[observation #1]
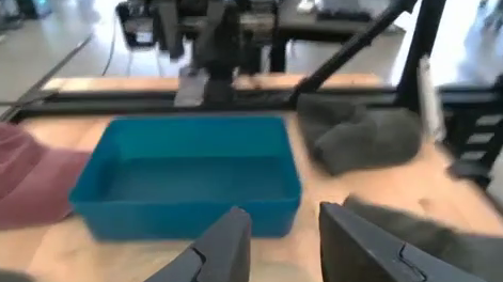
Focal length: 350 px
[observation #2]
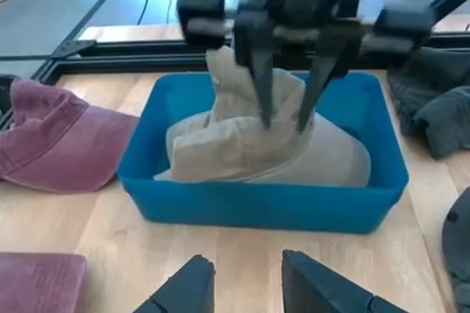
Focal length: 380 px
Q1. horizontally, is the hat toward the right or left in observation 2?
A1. Left.

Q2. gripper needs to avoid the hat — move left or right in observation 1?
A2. Right.

